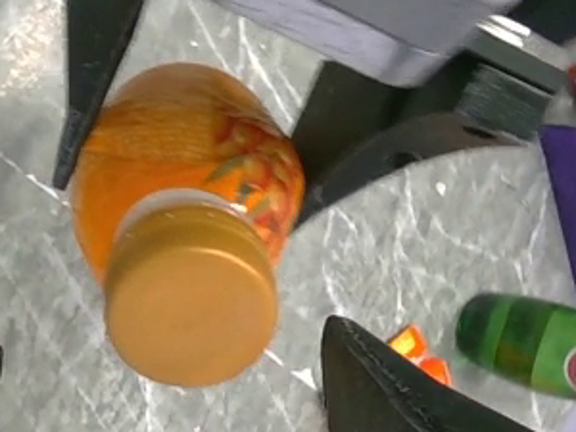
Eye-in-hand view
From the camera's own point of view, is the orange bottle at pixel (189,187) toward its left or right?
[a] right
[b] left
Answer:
[b]
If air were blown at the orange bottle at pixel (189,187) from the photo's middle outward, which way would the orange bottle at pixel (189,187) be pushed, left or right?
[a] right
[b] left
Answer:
[b]
